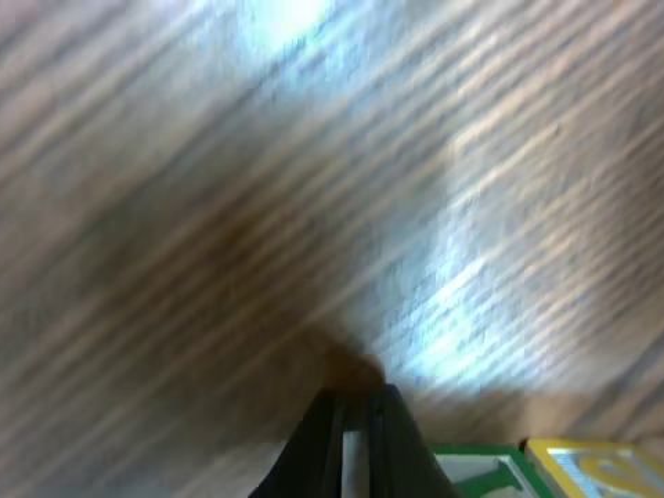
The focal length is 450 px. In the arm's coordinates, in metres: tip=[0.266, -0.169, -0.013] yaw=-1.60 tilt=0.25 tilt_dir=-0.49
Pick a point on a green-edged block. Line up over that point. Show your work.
Green-edged block: at (490, 472)
Going straight down, the gripper lands at: (343, 405)
Offset right in the image ≈ 0.030 m
Offset up in the image ≈ -0.012 m
Image right, in the arm's axes = (cos(yaw), sin(yaw)) = (cos(-1.60), sin(-1.60)) = (-0.029, -1.000)
Image up, in the arm's axes = (-sin(yaw), cos(yaw)) = (1.000, -0.029)
Move = offset right * image right + offset up * image up = 0.030 * (-0.029, -1.000) + (-0.012) * (1.000, -0.029) = (-0.013, -0.030) m
Goal = tip + move = (0.266, -0.169) + (-0.013, -0.030) = (0.253, -0.199) m
Length of the move = sqrt((-0.013)^2 + (-0.030)^2) = 0.033 m
Lined up before the move (within 0.02 m)? 0.033 >= 0.02, so no
